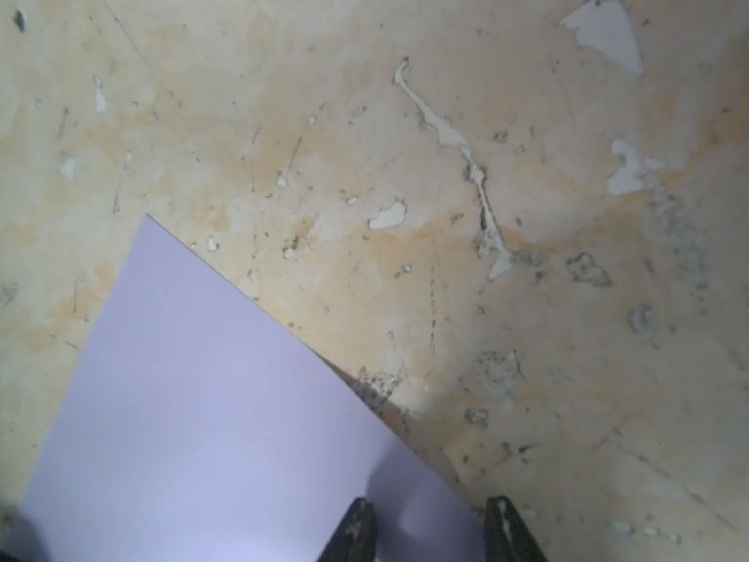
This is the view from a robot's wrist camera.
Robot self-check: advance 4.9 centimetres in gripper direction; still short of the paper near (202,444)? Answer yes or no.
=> No
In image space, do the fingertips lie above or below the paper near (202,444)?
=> Below
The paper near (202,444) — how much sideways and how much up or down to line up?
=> Left: 7.1 centimetres / up: 0.1 centimetres
